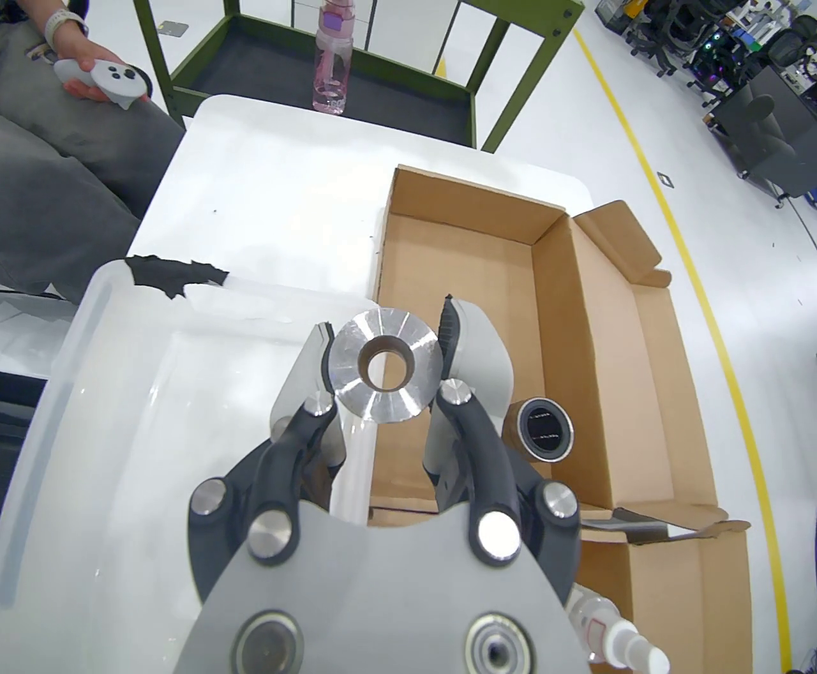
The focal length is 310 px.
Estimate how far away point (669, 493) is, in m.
0.339
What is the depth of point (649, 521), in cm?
22.5
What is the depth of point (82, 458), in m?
0.211
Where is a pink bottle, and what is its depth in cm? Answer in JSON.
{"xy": [333, 38], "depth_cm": 56.3}
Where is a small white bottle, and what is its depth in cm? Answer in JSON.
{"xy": [608, 637], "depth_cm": 15.7}
